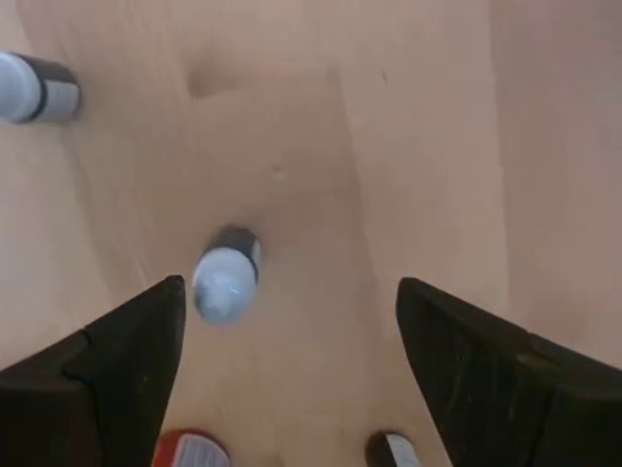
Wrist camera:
fingertip-to-small bottle at pixel x=226, y=275 distance:
21 millimetres.
